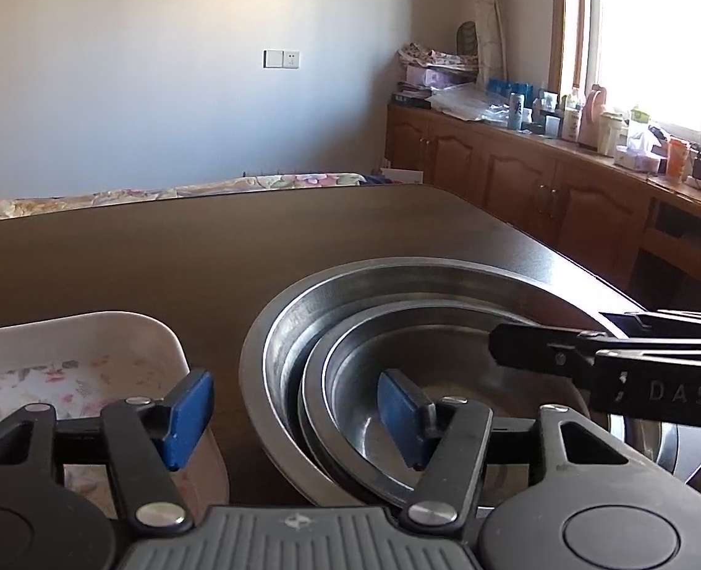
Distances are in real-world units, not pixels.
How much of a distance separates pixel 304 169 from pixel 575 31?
57.76 inches

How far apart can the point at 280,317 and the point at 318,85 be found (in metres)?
2.133

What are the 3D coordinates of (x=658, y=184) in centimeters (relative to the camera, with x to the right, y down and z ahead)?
(87.2, -27.1, 106.4)

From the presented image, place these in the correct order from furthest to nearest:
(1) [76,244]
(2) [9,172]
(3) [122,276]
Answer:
1. (2) [9,172]
2. (1) [76,244]
3. (3) [122,276]

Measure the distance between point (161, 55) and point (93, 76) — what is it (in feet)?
1.033

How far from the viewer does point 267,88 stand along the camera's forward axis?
1.989 meters

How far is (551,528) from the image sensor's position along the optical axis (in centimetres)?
5.7

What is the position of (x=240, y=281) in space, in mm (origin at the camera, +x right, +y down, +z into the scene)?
(-77, -2, 318)

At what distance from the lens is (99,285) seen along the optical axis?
11.60 inches

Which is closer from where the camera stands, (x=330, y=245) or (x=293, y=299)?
(x=293, y=299)

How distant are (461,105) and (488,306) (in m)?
1.776

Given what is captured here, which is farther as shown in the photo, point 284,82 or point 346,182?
point 284,82

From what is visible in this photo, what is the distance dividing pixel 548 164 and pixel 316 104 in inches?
46.34

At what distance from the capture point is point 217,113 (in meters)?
1.947

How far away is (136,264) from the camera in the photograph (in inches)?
12.81

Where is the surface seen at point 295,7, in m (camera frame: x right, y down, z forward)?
(-0.224, -1.283, 1.860)

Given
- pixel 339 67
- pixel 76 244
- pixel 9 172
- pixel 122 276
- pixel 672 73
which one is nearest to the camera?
pixel 122 276

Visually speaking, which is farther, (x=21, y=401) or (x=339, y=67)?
(x=339, y=67)

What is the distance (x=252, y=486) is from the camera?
0.544 ft

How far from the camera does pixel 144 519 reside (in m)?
0.056

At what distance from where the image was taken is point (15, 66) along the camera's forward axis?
1.440 metres

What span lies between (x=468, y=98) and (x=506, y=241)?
62.93 inches

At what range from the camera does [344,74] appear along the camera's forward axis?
2.099m
